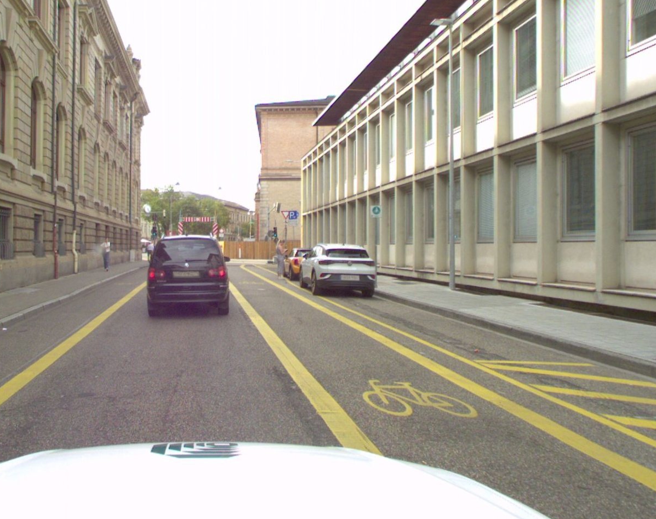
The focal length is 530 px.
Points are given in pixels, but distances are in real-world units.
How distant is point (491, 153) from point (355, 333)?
366 inches

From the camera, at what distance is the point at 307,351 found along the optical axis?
777cm

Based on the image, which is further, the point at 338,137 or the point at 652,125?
the point at 338,137

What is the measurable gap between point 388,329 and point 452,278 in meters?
8.87

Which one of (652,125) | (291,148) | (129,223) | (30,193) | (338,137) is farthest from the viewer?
(291,148)

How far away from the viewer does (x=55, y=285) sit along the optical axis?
1670 cm

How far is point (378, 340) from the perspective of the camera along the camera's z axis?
9.05m

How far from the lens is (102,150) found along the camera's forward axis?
3059cm

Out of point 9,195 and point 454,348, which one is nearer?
point 454,348

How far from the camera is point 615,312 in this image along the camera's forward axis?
42.3ft

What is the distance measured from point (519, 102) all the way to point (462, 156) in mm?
2652

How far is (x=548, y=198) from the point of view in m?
14.8

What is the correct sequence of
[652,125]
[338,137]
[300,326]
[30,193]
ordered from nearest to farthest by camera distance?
1. [300,326]
2. [652,125]
3. [30,193]
4. [338,137]

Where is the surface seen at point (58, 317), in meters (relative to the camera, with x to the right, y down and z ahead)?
(-5.75, 1.27, 10.41)

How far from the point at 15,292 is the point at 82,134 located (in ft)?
48.2

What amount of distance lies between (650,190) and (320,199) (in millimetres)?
27449

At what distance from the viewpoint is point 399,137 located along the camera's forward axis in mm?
24171

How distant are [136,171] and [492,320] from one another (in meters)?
41.5

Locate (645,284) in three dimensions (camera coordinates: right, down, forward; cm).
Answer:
(586, 45, 1241)

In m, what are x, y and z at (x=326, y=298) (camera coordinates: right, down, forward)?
(-0.21, 1.12, 15.98)

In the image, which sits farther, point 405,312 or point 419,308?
point 419,308

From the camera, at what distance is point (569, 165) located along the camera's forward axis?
14547 millimetres

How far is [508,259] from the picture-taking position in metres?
16.7
